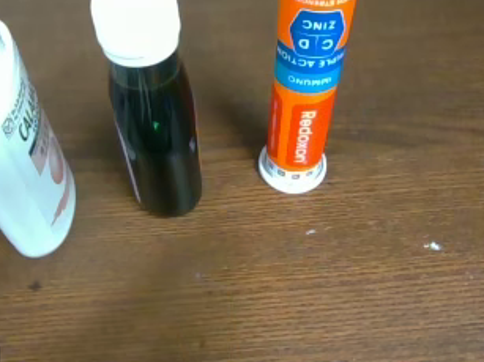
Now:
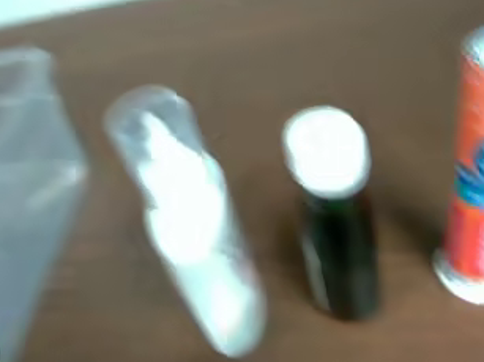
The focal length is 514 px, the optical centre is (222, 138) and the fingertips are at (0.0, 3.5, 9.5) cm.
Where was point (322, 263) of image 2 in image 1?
[132, 149]
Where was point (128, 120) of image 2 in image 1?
out of view
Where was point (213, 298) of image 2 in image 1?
[4, 189]
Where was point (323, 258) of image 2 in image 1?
[134, 144]
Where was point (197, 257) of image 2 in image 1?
out of view
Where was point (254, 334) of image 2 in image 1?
[61, 232]
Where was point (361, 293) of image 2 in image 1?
[178, 184]
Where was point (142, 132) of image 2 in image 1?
out of view
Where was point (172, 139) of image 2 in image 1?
out of view
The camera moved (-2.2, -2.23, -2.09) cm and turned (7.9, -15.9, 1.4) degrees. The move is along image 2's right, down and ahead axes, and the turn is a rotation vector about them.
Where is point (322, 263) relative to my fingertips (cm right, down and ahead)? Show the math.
Match in image 1: (132, 149)
Lens distortion: small
With the camera's turn undone = (132, 149) rotated by (-7.9, 15.9, -1.4) degrees = (277, 221)
Disparity in x = 277 - 322 = -45 px
Pixels from centre = 277 - 222 = 55 px
Depth = (focal length * move right - pixels from centre * move ahead) / disparity = (514 * (-2.2) - 55 * (-2.09)) / (-45) = (-1130.8 - (-114.95)) / (-45) = -1015.85 / (-45) = 22.6 cm
Right of the camera = (x - centre x) * depth / focal length = (322 - 222) * 22.6 / 514 = 4.4 cm
Down from the camera = (y - centre y) * depth / focal length = (263 - 138) * 22.6 / 514 = 5.5 cm
Offset = (right, down, depth) - fingertips = (4.4, 5.5, 22.6) - (0.0, 3.5, 9.5) = (4.4, 2.0, 13.1) cm
Between the fingers? no
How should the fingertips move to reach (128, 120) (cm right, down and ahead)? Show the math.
Match in image 1: out of view, so can't triangulate
Depth by eye ~ 19.9 cm
Right of the camera = (x - centre x) * depth / focal length = (128 - 222) * 19.9 / 514 = -3.6 cm
Down from the camera = (y - centre y) * depth / focal length = (120 - 138) * 19.9 / 514 = -0.7 cm
Offset = (right, down, depth) - fingertips = (-3.6, -0.7, 19.9) - (0.0, 3.5, 9.5) = (-3.6, -4.2, 10.4) cm
Between the fingers? no
